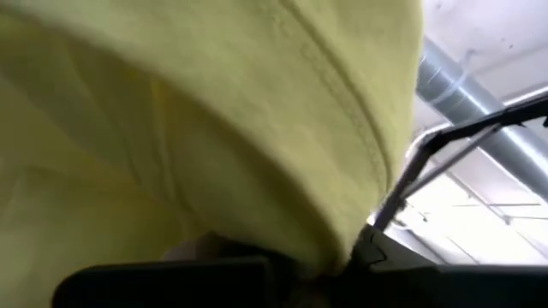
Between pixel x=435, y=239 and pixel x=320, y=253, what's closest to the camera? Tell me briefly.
I'd say pixel x=320, y=253.
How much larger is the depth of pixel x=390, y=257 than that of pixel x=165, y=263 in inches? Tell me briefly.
I'd say 1.0 in.
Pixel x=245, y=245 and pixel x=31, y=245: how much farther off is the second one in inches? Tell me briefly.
Roughly 2.7 in farther from the camera.
